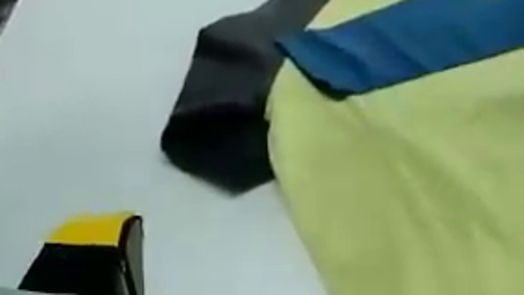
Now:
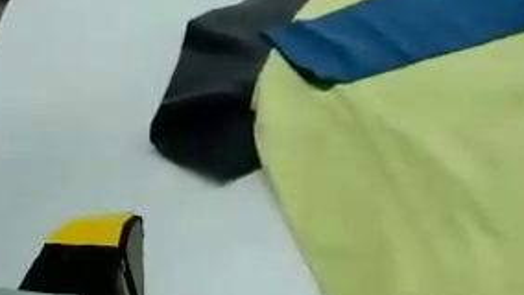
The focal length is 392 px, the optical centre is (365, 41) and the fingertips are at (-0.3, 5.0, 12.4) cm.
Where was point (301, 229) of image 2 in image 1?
[314, 241]
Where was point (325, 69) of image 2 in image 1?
[339, 79]
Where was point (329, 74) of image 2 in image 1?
[343, 85]
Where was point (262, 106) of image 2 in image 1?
[276, 116]
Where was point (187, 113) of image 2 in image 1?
[199, 123]
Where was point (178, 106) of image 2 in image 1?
[189, 115]
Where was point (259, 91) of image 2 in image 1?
[272, 101]
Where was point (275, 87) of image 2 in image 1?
[288, 98]
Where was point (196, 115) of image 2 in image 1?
[208, 125]
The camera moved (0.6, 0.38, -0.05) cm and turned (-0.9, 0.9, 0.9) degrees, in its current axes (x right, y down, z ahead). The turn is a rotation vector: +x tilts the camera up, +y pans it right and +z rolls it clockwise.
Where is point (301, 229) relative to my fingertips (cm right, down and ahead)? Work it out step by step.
Same point in image 1: (314, 241)
Lens distortion: too large to triangulate
Estimated depth ≈ 21.2 cm
Right of the camera ≈ -3.8 cm
Down from the camera ≈ 11.2 cm
Offset = (right, down, depth) − fingertips = (-3.8, 11.2, 21.2) − (-0.3, 5.0, 12.4) = (-3.5, 6.2, 8.8) cm
Is that point where the fingertips would close? no
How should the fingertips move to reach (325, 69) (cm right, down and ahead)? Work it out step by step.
Same point in image 1: (339, 79)
Lens distortion: small
Without the rotation = (339, 79) rotated by (0.9, -0.9, -0.9) degrees = (333, 73)
Shift in x = 333 − 325 = 8 px, too small to triangulate
Estimated depth ≈ 31.2 cm
Right of the camera = (x − centre x) × depth ÷ focal length = (325 − 365) × 31.2 ÷ 392 = -3.2 cm
Down from the camera = (y − centre y) × depth ÷ focal length = (69 − 41) × 31.2 ÷ 392 = 2.2 cm
Offset = (right, down, depth) − fingertips = (-3.2, 2.2, 31.2) − (-0.3, 5.0, 12.4) = (-2.9, -2.8, 18.8) cm
Is that point where the fingertips would close? no
